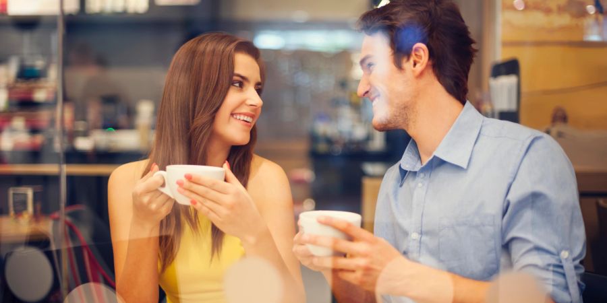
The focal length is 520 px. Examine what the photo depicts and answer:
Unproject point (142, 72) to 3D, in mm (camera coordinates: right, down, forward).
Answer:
(-1523, -750, 4969)

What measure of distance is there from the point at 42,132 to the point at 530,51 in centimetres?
343

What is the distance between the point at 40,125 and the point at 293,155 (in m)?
1.93

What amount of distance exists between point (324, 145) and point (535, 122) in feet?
8.67

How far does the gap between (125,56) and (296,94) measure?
1.66m

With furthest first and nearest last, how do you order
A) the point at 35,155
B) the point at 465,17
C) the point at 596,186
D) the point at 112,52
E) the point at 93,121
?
the point at 112,52, the point at 93,121, the point at 35,155, the point at 596,186, the point at 465,17

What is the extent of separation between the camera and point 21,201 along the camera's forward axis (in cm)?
148

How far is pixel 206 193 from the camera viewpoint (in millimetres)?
895

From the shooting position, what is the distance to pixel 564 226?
0.93m

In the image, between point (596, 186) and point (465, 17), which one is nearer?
point (465, 17)

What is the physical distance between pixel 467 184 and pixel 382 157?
1.15 metres

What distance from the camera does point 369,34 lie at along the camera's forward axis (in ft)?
3.27

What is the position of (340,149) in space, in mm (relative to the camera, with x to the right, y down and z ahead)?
(258, -12, 3684)

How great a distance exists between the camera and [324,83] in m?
5.26

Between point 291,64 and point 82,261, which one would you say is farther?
point 291,64

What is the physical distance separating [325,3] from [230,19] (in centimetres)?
96

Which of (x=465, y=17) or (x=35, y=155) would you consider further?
(x=35, y=155)

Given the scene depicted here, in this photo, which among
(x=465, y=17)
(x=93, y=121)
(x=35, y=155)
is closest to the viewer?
(x=465, y=17)

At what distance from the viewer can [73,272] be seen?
1143mm

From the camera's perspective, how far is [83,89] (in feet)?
12.0

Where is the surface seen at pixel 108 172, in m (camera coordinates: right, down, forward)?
(-0.45, 0.05, 1.20)

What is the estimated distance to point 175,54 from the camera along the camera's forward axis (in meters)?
1.07

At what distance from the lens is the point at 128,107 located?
447 centimetres
